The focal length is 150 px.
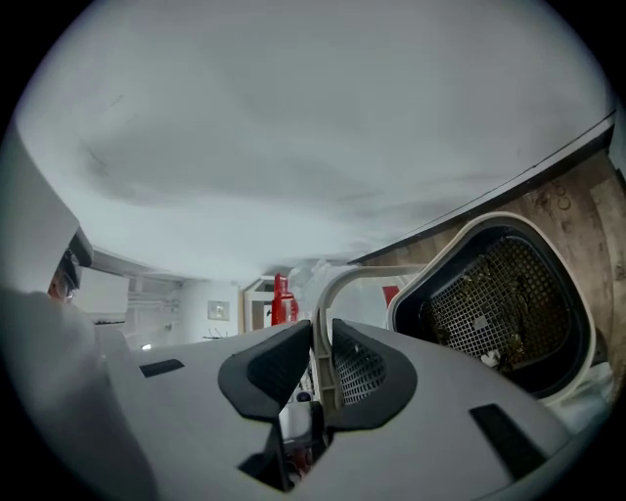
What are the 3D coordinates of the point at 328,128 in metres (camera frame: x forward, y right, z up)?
(0.148, 0.015, 0.142)

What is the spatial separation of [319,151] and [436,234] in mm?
464

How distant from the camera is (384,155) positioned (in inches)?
6.91

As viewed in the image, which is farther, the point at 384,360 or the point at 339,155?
the point at 339,155

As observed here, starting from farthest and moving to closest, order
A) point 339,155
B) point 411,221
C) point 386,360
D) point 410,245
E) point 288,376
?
1. point 410,245
2. point 411,221
3. point 339,155
4. point 288,376
5. point 386,360

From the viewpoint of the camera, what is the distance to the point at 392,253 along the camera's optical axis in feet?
2.014

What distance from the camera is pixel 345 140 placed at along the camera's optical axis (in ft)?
0.533

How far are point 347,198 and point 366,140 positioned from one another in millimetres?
137

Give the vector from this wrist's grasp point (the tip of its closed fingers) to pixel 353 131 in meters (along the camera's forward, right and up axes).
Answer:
(0.042, 0.053, 0.193)

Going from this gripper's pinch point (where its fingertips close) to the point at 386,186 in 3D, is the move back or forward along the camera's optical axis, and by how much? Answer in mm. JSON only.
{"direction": "forward", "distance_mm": 134}

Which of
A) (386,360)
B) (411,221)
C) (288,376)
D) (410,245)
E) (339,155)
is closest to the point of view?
(386,360)

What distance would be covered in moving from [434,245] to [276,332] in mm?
550

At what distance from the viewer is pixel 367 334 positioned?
81 millimetres

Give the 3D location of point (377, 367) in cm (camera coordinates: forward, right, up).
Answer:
(5.8, 3.0, -5.9)

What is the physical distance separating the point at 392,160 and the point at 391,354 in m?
0.230

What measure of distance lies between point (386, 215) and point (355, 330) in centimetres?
32.4

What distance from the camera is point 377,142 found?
158 millimetres

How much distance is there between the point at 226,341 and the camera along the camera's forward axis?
2.59 inches

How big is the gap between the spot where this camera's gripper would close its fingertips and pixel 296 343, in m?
0.023

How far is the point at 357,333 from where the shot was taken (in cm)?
8.3

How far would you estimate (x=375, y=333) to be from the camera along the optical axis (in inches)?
3.20

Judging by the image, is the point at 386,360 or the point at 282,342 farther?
the point at 282,342

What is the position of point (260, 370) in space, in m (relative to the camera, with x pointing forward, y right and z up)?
(0.057, -0.027, -0.060)

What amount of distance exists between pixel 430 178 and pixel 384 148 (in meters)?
0.108

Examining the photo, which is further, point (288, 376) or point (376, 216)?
point (376, 216)

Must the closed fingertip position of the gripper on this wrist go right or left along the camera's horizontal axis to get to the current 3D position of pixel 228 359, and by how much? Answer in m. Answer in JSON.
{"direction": "left", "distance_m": 0.032}

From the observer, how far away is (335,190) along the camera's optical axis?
0.882ft
